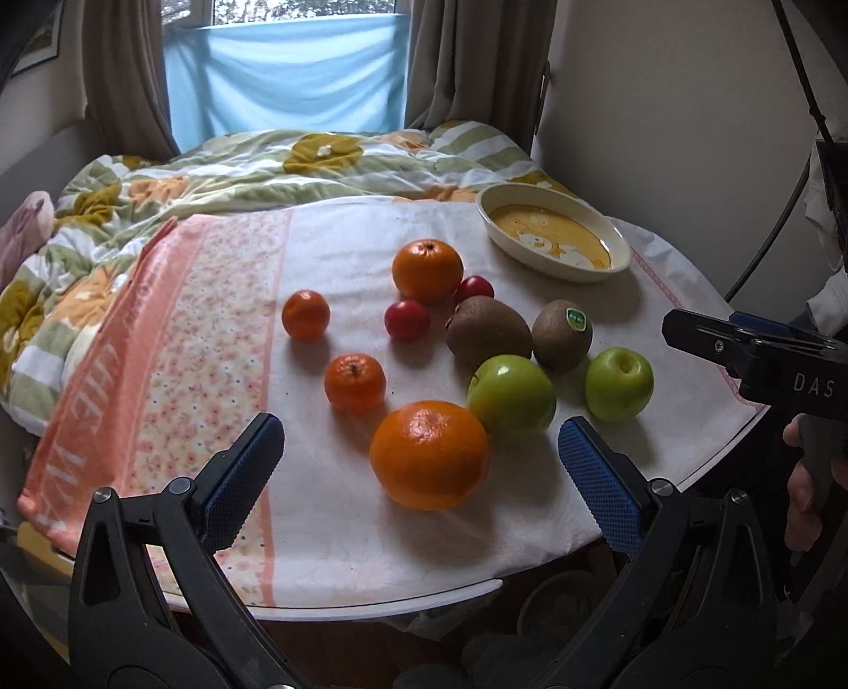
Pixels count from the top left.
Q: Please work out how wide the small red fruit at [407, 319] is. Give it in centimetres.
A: ~3.3 cm
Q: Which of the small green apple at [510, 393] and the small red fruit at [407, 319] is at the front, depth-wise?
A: the small green apple
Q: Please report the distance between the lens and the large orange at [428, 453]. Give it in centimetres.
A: ~13.6 cm
